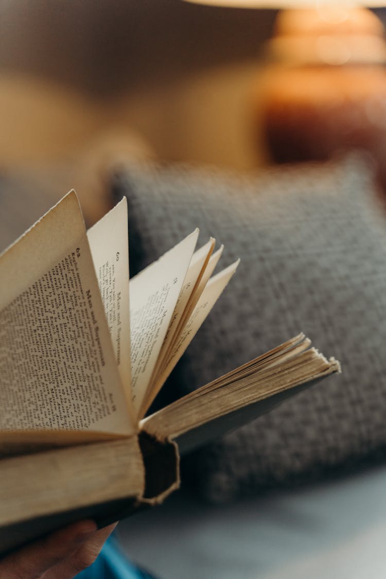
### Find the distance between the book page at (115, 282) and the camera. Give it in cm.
46.2cm.

